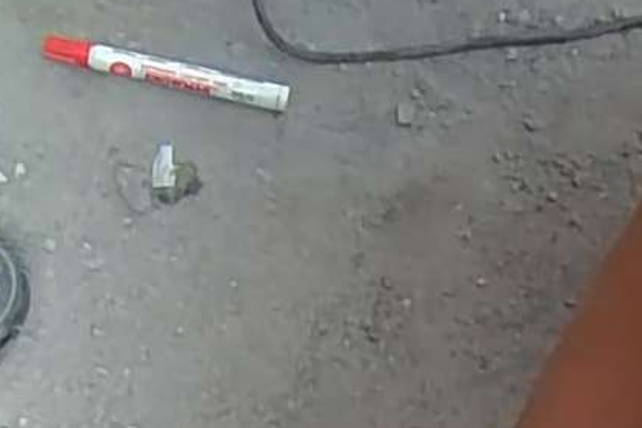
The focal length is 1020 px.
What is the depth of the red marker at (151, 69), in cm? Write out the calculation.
Edges: (42, 44), (289, 101)
Real span across the view ≈ 15.1 cm
Span in the image = √((289 - 42)² + (101 - 44)²) = 253 px
Distance = focal length · real span / span in the image = 1020 · 15.1 / 253 = 60.9 cm
